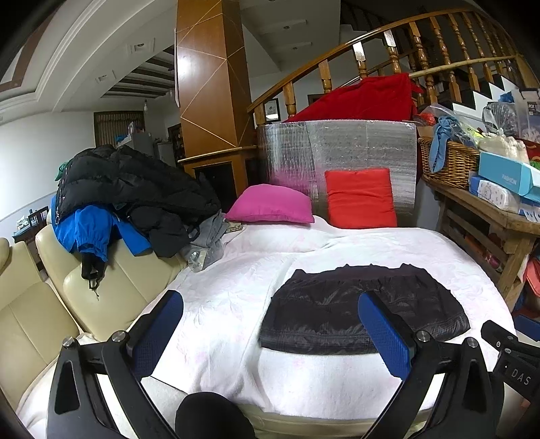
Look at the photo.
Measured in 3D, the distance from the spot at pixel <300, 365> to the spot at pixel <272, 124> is 47.8 inches.
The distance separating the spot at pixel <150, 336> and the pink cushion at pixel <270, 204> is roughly 33.6 inches.
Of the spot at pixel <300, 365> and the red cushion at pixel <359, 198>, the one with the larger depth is the red cushion at pixel <359, 198>.
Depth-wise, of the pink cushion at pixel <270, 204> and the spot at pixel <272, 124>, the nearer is the pink cushion at pixel <270, 204>.
